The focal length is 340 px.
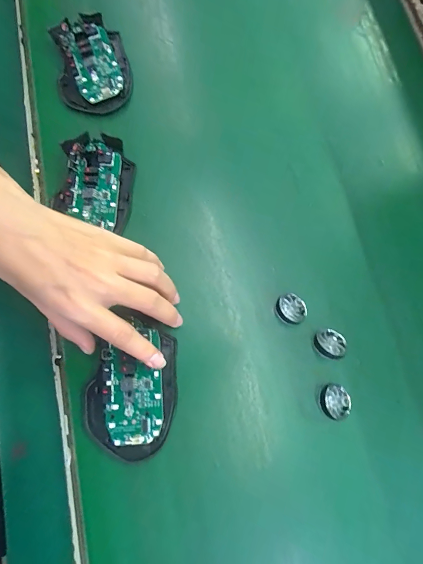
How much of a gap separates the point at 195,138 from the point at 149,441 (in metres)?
1.516

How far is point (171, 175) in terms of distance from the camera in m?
1.657

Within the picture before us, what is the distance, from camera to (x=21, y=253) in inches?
8.64

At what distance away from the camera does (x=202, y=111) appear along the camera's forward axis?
144.4cm

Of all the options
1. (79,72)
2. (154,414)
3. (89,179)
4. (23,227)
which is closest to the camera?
(23,227)

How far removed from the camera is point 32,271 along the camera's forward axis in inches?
8.72

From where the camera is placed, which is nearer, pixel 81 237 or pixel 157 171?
pixel 81 237

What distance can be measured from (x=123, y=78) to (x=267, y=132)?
1.059 metres

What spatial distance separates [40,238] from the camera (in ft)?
0.731

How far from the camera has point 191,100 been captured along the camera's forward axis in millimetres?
1450

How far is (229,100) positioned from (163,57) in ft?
1.108

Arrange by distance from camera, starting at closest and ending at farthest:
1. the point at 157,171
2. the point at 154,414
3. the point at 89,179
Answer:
the point at 154,414 → the point at 89,179 → the point at 157,171

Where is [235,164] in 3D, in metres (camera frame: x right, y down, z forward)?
(0.109, -0.529, 1.522)

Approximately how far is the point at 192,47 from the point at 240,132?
346 millimetres

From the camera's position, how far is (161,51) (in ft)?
4.426

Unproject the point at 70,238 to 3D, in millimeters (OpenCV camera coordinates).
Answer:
(-97, -30, 231)

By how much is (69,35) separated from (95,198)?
7.80 inches

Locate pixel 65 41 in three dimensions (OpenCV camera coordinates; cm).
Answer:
(-15.7, -26.0, 36.4)

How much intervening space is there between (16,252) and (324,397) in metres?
0.247

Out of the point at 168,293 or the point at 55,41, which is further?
the point at 55,41

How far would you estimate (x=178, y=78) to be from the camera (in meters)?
1.412

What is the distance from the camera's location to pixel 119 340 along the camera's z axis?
0.242m

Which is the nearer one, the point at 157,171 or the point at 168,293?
the point at 168,293
